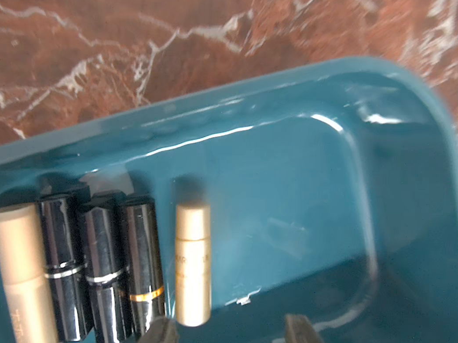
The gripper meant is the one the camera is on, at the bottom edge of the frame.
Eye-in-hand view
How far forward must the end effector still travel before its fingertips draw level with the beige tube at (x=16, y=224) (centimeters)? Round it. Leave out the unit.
6

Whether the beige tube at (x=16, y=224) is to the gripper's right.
No

